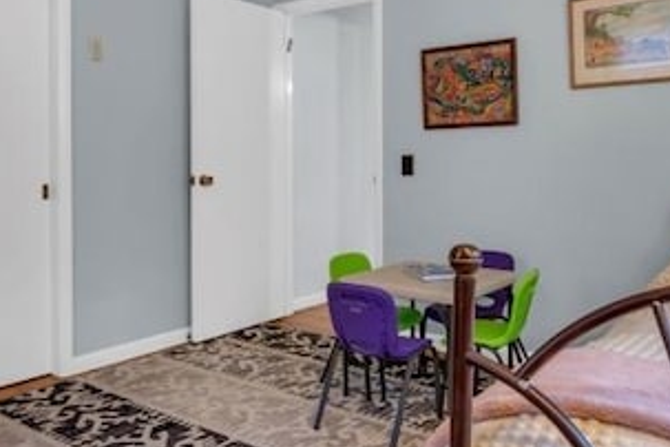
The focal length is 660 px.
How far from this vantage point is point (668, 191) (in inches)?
115

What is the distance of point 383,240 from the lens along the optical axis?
12.8 ft

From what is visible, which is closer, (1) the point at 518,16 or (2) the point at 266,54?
(1) the point at 518,16

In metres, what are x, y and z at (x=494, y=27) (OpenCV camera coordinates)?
(0.84, -1.04, 3.38)

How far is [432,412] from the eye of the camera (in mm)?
2857

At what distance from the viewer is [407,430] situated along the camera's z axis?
2691 mm

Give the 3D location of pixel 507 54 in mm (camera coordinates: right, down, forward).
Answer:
(894, -883, 3331)

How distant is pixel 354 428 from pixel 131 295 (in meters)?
1.57

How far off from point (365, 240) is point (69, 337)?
8.90 ft

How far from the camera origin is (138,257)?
3.67 m

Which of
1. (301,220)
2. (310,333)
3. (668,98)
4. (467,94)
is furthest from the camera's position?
(301,220)

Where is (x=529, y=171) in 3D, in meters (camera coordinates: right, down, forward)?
(0.99, -0.28, 3.34)

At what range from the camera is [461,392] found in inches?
45.1

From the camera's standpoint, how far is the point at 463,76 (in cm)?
350

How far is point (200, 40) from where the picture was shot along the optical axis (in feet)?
12.2

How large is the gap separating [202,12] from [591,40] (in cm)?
212

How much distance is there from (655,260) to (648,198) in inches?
11.1

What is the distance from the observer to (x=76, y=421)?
2.83m

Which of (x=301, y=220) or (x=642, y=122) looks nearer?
(x=642, y=122)

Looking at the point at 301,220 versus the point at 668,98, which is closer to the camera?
the point at 668,98

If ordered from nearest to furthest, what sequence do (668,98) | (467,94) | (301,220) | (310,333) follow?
(668,98) < (467,94) < (310,333) < (301,220)

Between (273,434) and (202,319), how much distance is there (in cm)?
138

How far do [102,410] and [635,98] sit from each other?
8.98 feet
